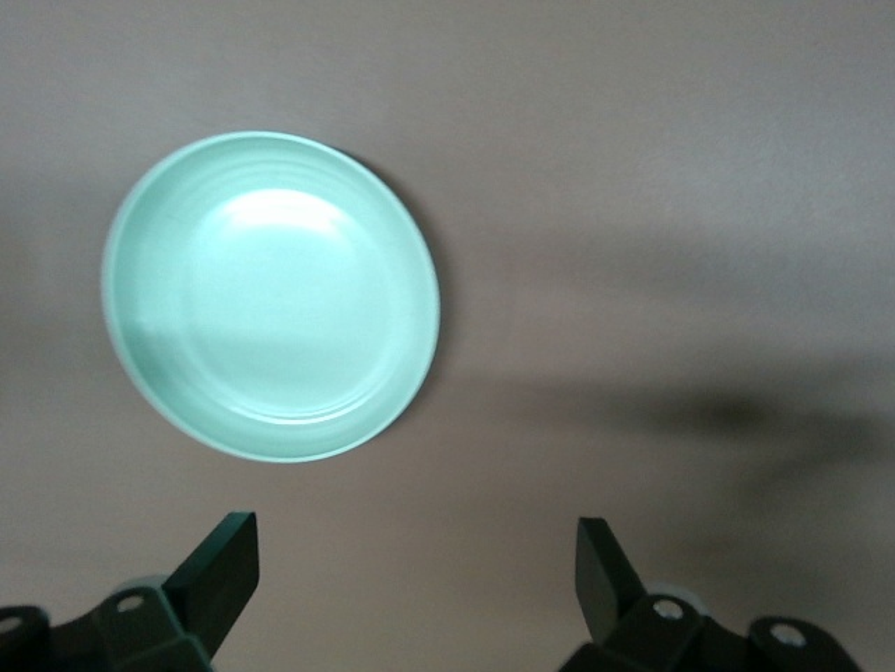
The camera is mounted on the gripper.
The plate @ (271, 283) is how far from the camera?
~33.8 centimeters.
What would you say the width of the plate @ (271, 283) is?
~19.8 centimeters.
